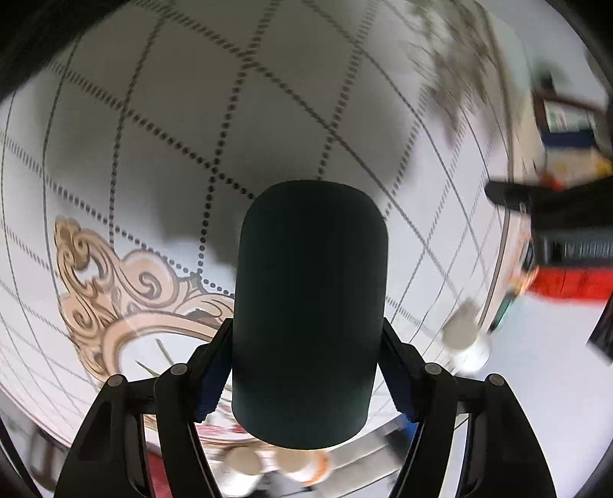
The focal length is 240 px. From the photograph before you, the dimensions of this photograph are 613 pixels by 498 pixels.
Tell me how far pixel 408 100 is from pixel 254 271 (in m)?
0.157

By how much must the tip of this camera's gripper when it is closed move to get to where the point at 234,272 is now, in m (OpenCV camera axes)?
(-0.047, -0.029, 0.022)

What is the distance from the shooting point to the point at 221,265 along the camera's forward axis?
14.6 cm

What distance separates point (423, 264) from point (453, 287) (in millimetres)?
83

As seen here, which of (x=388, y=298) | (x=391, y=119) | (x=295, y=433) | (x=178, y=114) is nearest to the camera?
(x=295, y=433)

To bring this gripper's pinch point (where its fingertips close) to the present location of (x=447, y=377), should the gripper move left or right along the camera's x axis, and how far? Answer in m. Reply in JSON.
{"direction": "right", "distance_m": 0.049}

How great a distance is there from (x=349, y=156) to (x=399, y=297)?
0.468ft

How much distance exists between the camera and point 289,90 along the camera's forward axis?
0.109 m

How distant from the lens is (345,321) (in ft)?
0.265

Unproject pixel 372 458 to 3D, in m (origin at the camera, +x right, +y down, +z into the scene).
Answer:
(0.282, 0.817, 0.687)

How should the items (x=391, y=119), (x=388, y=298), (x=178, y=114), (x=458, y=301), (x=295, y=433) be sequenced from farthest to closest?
(x=458, y=301), (x=388, y=298), (x=391, y=119), (x=178, y=114), (x=295, y=433)

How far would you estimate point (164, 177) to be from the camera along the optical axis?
0.111m

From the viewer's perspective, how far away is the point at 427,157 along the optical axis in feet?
0.509

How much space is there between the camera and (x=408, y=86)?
0.124 m

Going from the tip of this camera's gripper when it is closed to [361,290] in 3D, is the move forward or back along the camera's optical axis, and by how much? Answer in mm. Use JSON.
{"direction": "back", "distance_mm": 45}

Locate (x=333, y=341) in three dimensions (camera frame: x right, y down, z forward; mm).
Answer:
(10, 28, 80)

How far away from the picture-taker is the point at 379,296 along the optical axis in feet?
0.297

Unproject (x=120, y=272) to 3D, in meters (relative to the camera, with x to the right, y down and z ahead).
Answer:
(-0.124, 0.008, 0.124)

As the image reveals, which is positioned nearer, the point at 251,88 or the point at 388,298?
the point at 251,88

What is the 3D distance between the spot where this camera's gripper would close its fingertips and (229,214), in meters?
0.078

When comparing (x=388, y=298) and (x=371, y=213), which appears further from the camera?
(x=388, y=298)

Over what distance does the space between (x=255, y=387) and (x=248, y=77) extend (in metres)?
0.152

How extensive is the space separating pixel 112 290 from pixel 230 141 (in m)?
0.129

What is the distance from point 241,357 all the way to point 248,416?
28 mm

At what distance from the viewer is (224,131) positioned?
0.363 ft

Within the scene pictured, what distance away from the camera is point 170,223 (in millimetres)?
124

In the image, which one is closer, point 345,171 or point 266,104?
point 266,104
